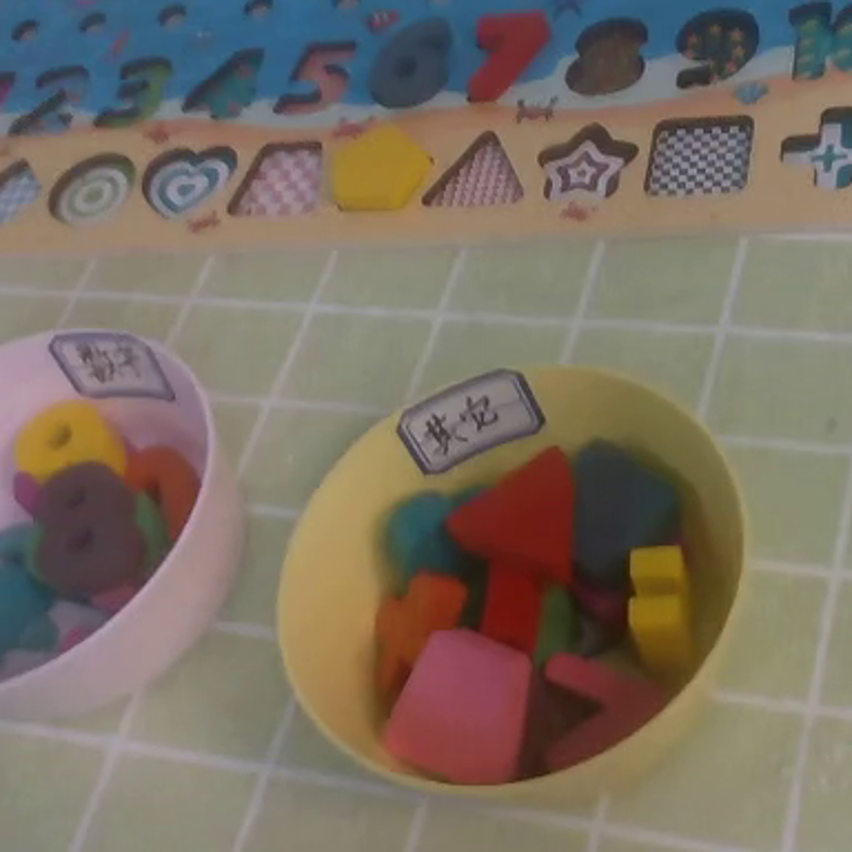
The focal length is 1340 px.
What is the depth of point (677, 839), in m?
0.322
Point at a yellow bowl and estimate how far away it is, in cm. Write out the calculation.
Position in the image: (336, 575)
Opposite edges: (288, 552), (733, 608)
Size in pixels = √((733 − 288)² + (608 − 552)²) = 449 px
Real size ≈ 11.6 cm
Distance = focal length × real size ÷ size in pixels = 1340 × 11.6 ÷ 449 = 34.6 cm
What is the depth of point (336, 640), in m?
0.351
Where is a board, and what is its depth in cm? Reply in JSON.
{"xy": [291, 92], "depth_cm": 51.1}
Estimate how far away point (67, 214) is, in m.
0.503
